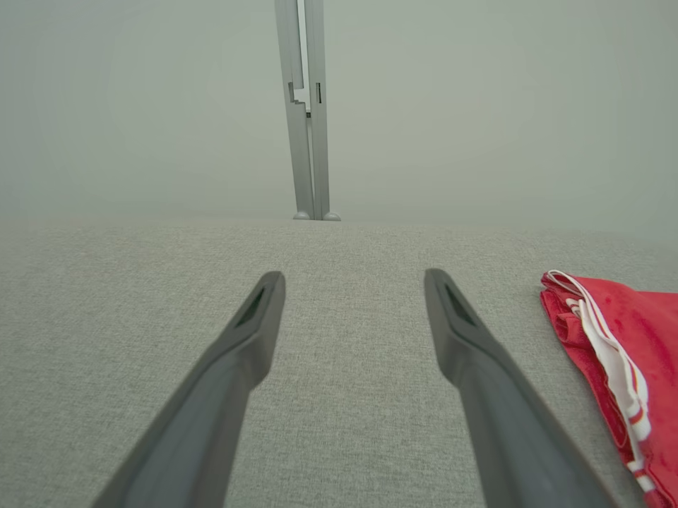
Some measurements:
The camera sees the spot at pixel x=599, y=411 at a depth of 219 mm.
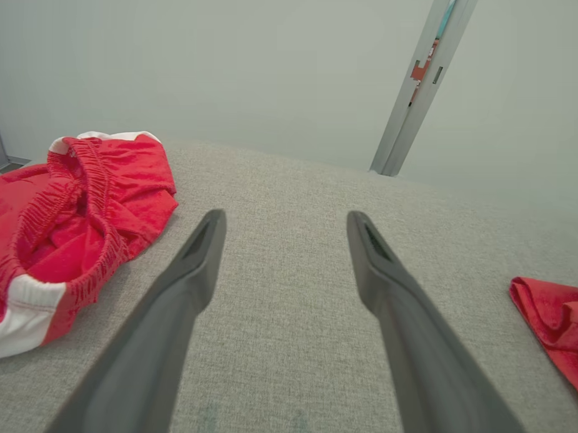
The camera sees the spot at pixel x=173, y=40 at a depth of 605 mm.
